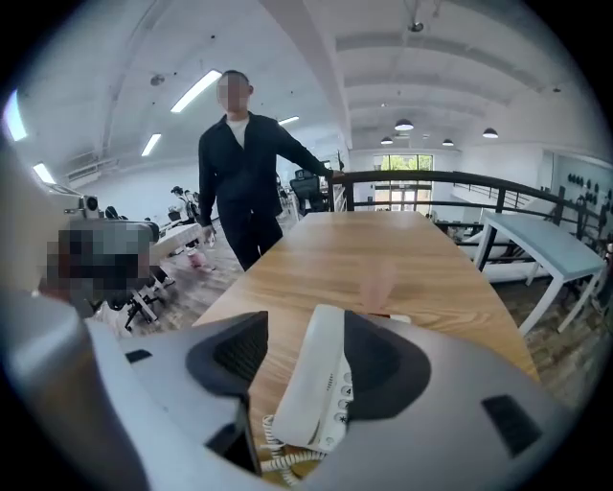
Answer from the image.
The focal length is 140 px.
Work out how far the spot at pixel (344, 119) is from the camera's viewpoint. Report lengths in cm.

~257.5 cm

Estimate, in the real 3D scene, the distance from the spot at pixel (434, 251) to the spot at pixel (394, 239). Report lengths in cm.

~16.7 cm

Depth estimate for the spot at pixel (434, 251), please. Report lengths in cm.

~42.1 cm

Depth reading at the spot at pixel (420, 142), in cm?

~442.1 cm

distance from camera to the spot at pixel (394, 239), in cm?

~54.9 cm

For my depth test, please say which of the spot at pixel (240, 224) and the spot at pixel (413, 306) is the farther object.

The spot at pixel (240, 224)

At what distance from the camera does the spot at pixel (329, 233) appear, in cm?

~69.9 cm

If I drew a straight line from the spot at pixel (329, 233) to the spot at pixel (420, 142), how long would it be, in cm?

~731.6 cm

